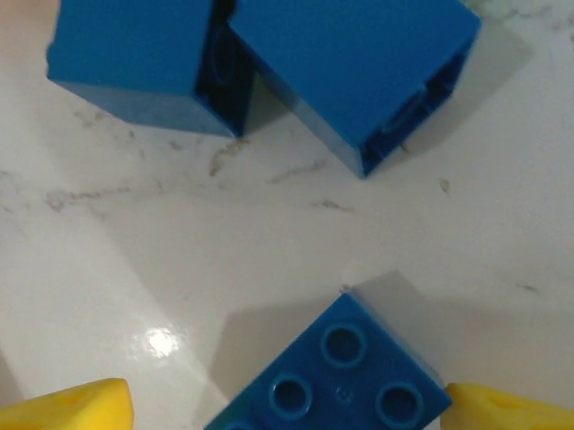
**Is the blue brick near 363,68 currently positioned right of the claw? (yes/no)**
yes

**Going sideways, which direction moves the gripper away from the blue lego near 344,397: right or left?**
left

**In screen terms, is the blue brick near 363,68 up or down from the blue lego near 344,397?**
up

